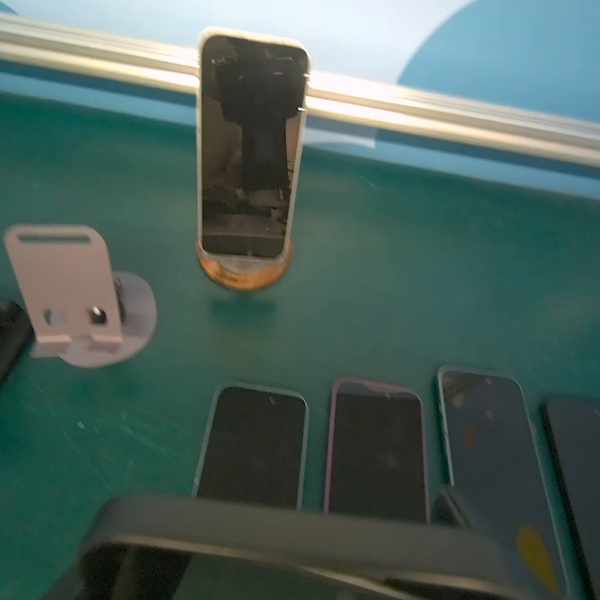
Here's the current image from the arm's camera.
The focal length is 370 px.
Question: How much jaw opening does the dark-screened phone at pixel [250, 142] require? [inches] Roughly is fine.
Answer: 3in wide.

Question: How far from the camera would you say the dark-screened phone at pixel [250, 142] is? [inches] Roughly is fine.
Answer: Depth: 10in.

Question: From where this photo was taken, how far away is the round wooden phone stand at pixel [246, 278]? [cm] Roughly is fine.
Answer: 34cm, roughly.

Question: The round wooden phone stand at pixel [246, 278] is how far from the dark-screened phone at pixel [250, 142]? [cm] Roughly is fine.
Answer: It comes to 12cm.

